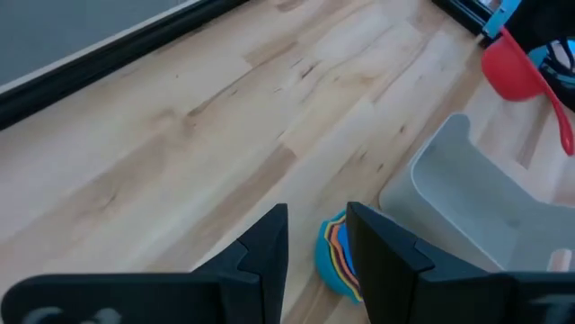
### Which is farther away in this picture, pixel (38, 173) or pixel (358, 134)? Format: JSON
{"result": "pixel (358, 134)"}

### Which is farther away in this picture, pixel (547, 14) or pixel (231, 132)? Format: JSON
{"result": "pixel (231, 132)"}

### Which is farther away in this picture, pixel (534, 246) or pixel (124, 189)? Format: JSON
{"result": "pixel (534, 246)"}

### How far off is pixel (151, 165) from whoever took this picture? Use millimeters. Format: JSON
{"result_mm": 305}

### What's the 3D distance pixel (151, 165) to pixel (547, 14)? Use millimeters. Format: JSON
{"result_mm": 381}

